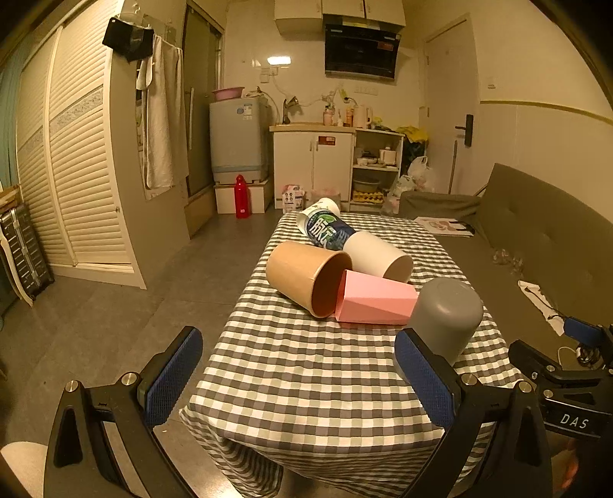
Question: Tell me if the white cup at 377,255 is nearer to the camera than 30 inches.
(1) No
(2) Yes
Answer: 2

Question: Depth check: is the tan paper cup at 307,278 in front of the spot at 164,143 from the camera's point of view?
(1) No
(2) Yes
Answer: 2

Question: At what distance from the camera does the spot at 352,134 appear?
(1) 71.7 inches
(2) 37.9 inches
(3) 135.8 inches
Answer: 1

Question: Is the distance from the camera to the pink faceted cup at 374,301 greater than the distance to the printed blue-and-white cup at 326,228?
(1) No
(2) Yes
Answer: 1

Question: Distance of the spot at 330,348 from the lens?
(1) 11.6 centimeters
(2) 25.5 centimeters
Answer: 2

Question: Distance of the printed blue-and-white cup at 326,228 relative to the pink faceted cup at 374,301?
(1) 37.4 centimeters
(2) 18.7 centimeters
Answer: 2

